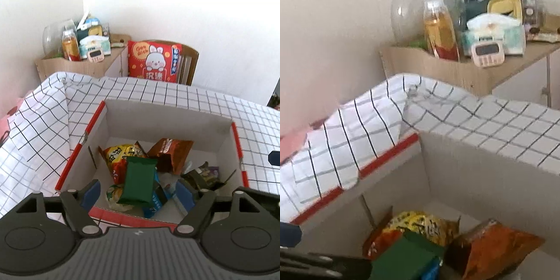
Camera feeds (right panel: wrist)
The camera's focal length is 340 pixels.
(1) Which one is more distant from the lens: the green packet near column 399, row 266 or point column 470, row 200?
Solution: point column 470, row 200
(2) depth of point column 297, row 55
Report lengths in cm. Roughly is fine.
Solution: 73
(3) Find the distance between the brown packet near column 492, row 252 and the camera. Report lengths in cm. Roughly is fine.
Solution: 28
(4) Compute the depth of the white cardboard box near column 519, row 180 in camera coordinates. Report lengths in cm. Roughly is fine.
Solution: 32
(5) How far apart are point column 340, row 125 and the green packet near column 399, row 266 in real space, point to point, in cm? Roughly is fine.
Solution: 44
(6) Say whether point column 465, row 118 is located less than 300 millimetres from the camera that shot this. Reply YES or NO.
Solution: NO
